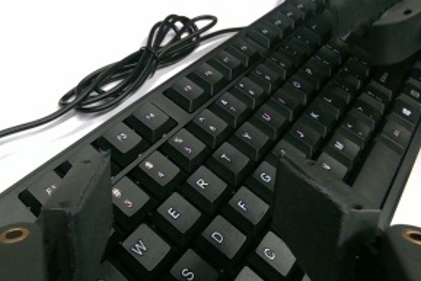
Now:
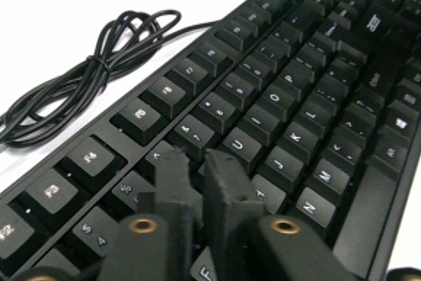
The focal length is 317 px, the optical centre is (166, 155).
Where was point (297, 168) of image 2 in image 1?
[316, 137]
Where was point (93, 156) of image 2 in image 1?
[152, 116]
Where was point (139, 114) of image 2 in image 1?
[187, 88]
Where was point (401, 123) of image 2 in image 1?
[406, 111]
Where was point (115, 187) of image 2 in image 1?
[171, 138]
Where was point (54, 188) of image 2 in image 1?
[123, 135]
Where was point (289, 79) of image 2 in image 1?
[309, 71]
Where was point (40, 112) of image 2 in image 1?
[103, 88]
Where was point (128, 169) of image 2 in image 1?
[180, 127]
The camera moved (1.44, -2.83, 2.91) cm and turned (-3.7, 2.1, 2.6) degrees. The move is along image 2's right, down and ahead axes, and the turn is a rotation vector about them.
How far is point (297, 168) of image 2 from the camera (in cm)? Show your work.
In image 1: (316, 137)
Lens distortion: small
Without the rotation = (316, 137) rotated by (3.7, -2.1, -2.6) degrees = (302, 110)
Parallax in y = 110 - 168 = -58 px
Pixels from centre = 110 - 155 = -45 px
Depth = (focal length · move down - pixels from centre · move ahead) / parallax = (317 · (-2.83) - (-45) · 2.91) / (-58) = (-897.11 - (-130.95)) / (-58) = -766.16 / (-58) = 13.2 cm
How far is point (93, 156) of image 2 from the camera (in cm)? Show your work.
In image 1: (152, 116)
Lens distortion: small
Without the rotation = (152, 116) rotated by (3.7, -2.1, -2.6) degrees = (138, 96)
Parallax in y = 96 - 156 = -60 px
Pixels from centre = 96 - 155 = -59 px
Depth = (focal length · move down - pixels from centre · move ahead) / parallax = (317 · (-2.83) - (-59) · 2.91) / (-60) = (-897.11 - (-171.69)) / (-60) = -725.42 / (-60) = 12.1 cm
